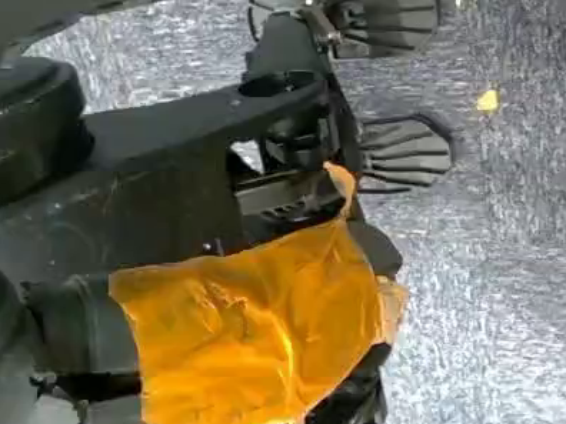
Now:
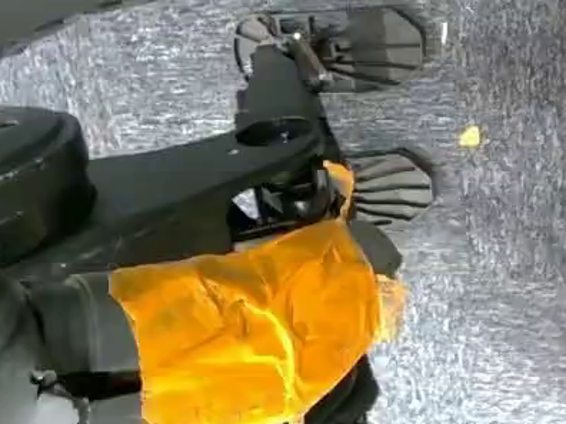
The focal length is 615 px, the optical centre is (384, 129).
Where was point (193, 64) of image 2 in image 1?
[209, 36]
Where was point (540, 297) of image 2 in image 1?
[563, 263]
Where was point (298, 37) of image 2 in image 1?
[310, 4]
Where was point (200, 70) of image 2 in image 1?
[216, 42]
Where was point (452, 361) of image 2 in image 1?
[475, 329]
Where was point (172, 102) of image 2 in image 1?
[190, 74]
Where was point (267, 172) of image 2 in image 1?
[268, 118]
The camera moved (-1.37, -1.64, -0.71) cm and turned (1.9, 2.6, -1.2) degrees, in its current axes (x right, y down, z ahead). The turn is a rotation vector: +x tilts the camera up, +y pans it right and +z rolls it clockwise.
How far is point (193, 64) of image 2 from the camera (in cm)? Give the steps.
Same point in image 1: (209, 36)
Lens distortion: small
Without the rotation = (209, 36) rotated by (-1.9, -2.6, 1.2) degrees = (181, 52)
Disparity in x = 181 - 193 = -12 px
Pixels from centre = 181 - 384 = -203 px
Depth = (focal length · move right - pixels from centre · move ahead) / disparity = (615 · (-1.37) - (-203) · (-0.71)) / (-12) = (-842.55 - 144.13) / (-12) = -986.68 / (-12) = 82.2 cm
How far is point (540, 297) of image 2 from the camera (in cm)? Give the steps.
Same point in image 1: (563, 263)
Lens distortion: small
Without the rotation = (563, 263) rotated by (-1.9, -2.6, 1.2) degrees = (531, 286)
Disparity in y = 286 - 297 = -11 px
Pixels from centre = 286 - 129 = 157 px
Depth = (focal length · move down - pixels from centre · move ahead) / disparity = (615 · (-1.64) - 157 · (-0.71)) / (-11) = (-1008.6 - (-111.47)) / (-11) = -897.13 / (-11) = 81.6 cm
